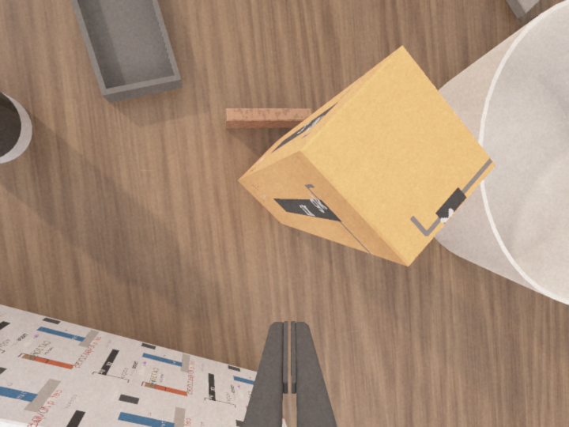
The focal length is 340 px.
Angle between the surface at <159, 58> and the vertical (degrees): 90
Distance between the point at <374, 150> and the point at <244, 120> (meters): 0.163
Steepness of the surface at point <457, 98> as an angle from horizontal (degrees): 81
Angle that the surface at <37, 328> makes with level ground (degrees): 90
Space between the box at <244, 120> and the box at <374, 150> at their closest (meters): 0.011
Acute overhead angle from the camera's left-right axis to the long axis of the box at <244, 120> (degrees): 3
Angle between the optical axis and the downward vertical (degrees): 14
